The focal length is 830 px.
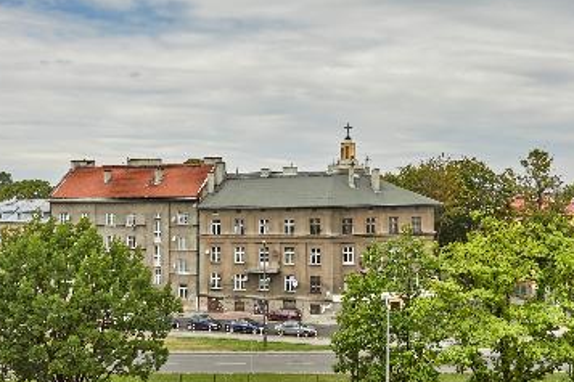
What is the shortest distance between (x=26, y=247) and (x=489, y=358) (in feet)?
67.6

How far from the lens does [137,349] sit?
35.8 m

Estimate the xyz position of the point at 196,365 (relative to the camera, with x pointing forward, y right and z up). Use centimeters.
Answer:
(5574, -592, -1163)

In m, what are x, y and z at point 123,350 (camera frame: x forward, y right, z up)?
(35.10, -6.79, -6.68)

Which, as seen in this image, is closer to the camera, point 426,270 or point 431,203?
point 426,270

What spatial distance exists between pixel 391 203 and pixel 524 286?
39.9 m

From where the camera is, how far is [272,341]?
219 feet

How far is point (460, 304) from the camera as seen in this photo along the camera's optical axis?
109ft

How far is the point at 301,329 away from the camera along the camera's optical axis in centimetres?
6923

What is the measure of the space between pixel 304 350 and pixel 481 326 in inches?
1230

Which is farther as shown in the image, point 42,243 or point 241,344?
point 241,344

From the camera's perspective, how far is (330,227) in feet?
262

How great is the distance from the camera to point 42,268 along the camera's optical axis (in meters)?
35.9

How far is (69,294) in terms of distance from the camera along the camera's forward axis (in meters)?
36.3

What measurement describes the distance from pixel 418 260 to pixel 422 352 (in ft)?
13.1

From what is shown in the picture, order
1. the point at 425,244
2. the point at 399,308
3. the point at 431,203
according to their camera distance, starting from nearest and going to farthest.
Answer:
the point at 399,308
the point at 425,244
the point at 431,203

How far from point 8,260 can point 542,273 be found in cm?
2248

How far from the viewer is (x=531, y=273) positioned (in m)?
32.9

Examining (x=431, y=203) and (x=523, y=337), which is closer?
(x=523, y=337)

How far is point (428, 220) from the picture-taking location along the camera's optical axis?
260ft

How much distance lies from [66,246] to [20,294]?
354cm

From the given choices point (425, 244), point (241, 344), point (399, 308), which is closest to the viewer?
point (399, 308)

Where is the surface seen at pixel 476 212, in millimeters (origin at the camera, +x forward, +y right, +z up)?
(36197, 8408, -974)
